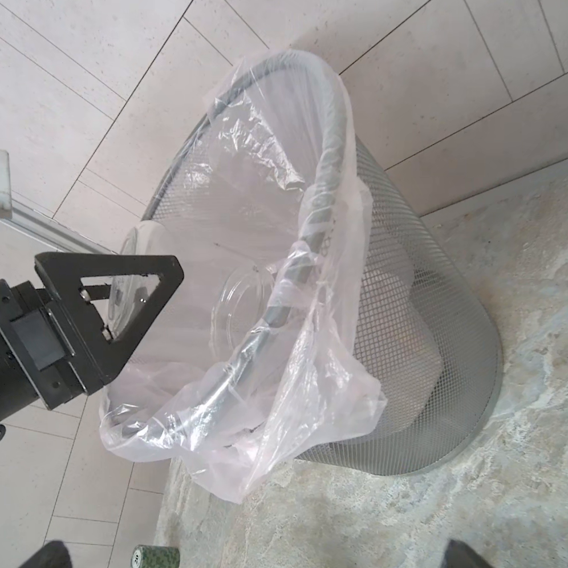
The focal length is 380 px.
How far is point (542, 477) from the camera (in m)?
0.306
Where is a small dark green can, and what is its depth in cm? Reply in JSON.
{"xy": [155, 559], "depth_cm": 60.2}
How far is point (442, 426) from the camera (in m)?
0.333
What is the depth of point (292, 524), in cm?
48.0
